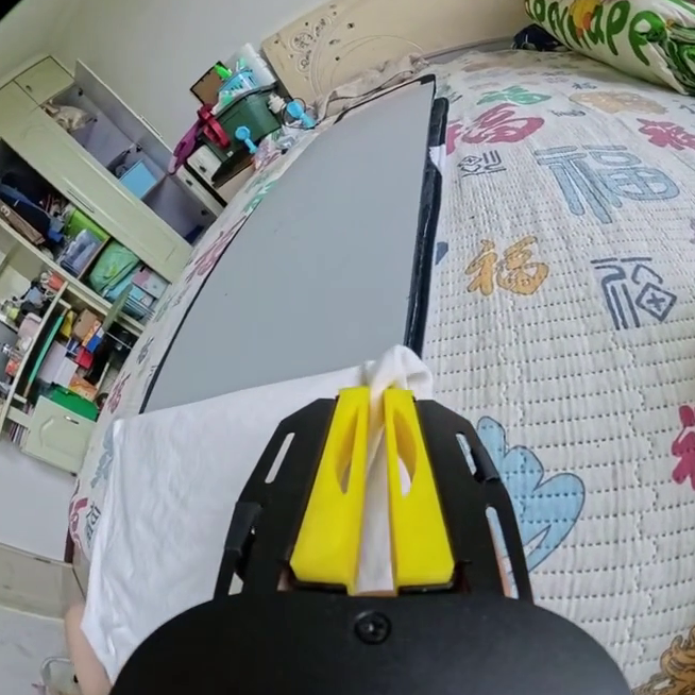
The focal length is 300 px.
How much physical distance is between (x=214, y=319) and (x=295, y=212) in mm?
294

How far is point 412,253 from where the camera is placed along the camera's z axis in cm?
32.9

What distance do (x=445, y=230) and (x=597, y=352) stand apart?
8.93 inches

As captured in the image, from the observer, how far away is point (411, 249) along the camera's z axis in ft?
1.099

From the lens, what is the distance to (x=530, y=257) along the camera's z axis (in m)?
0.262

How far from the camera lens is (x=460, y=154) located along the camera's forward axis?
44.7 centimetres

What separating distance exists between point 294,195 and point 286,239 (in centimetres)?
26.0

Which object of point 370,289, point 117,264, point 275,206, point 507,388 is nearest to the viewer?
point 507,388

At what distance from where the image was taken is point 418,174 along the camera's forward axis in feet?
1.458

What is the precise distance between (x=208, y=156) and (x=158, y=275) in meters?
1.345

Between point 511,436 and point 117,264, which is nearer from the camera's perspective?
point 511,436

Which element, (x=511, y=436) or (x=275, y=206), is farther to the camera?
(x=275, y=206)

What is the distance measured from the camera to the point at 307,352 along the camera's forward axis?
0.331 meters

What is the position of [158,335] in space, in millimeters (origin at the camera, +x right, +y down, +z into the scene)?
(-556, -53, 807)

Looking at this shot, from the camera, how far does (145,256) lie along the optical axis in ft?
8.657

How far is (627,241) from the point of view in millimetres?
212

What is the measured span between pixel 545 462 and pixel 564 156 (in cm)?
43.5

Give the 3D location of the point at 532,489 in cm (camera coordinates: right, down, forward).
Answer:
(12.3, 9.1, 16.1)

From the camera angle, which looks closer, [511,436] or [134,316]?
[511,436]

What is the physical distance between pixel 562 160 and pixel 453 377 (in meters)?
0.378

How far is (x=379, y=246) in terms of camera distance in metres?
0.374

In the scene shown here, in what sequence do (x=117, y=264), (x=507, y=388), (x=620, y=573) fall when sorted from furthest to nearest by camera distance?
(x=117, y=264) > (x=507, y=388) > (x=620, y=573)

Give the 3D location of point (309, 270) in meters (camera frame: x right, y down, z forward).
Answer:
(-0.055, -0.113, 0.439)
